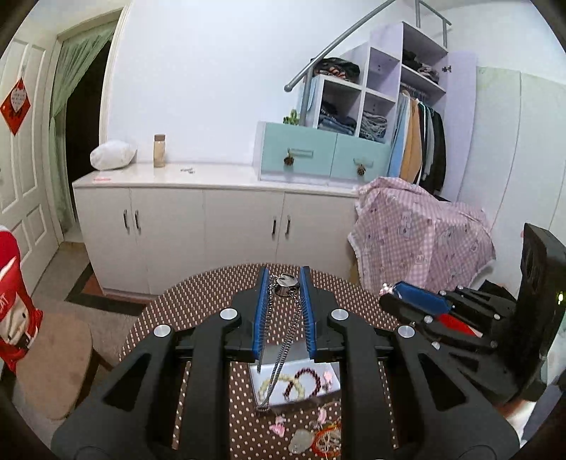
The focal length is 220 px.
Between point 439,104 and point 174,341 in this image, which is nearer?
point 174,341

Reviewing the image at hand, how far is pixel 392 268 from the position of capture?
0.920 meters

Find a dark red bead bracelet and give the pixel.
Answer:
(304, 380)

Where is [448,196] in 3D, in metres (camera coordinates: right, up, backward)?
(1.124, 0.152, -1.183)

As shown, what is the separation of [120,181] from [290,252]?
3.116 ft

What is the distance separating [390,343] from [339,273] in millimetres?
1294

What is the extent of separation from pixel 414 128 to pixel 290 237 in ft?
3.148

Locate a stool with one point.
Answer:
(53, 361)

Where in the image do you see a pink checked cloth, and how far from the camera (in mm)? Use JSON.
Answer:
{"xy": [417, 237], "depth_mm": 776}

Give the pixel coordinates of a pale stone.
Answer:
(301,441)

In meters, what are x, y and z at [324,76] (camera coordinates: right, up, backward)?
(0.200, 0.709, -0.916)

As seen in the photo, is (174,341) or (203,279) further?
(203,279)

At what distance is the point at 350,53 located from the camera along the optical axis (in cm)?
102.1

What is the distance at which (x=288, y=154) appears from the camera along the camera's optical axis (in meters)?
1.029

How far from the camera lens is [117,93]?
95.0cm

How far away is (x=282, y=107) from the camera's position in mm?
1256

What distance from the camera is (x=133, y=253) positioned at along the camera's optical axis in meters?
0.947

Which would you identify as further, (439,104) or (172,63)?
(439,104)

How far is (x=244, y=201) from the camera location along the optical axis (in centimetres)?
98.3

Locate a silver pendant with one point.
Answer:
(285,282)

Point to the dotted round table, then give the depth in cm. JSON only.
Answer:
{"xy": [198, 301], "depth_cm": 39.8}

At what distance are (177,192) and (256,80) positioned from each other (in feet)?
2.748

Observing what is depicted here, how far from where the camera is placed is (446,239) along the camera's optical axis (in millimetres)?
749
